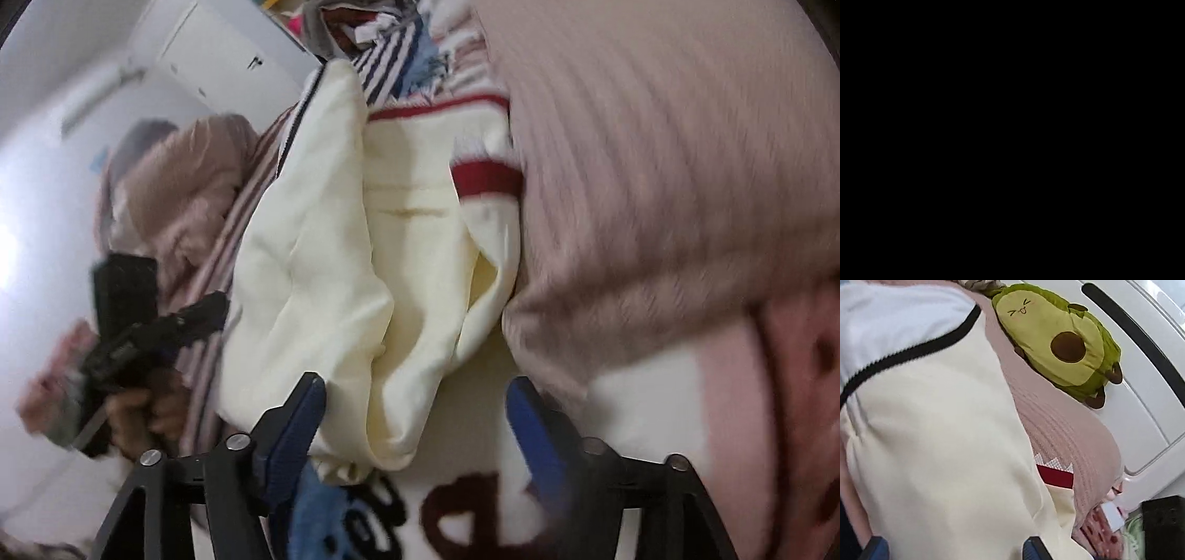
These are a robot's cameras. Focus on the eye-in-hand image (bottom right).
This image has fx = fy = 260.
Input: Next: the pink ribbed pillow at (1075, 451) or point (867, 392), which is closer to the camera?
Output: point (867, 392)
Input: Next: the cream garment at (941, 459) or point (1099, 284), which is closer to the camera?
Output: cream garment at (941, 459)
Input: Next: point (881, 360) or the green avocado plush at (1062, 338), which is closer to the camera?
Output: point (881, 360)
Input: Next: point (941, 484) or point (1021, 365), which is closer to the camera?
Output: point (941, 484)
Input: How far from the camera would you say point (908, 491) is (centimetres)?
Output: 11.4
Input: So how far away from us is point (857, 478) in this picture (centimetres)?
Output: 12.3
Input: what's the real distance the pink ribbed pillow at (1075, 451) to the cream garment at (941, 459)
Report lengths in centimetres.
Output: 25.6
